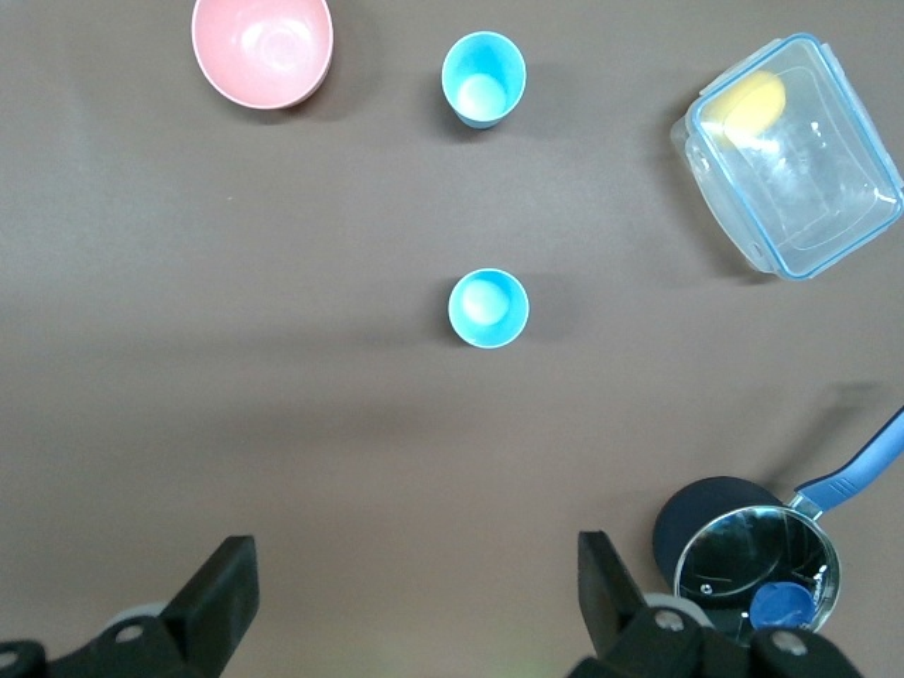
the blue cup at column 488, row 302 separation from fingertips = 438 mm.
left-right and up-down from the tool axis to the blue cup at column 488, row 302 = 50 mm right and 51 mm up.
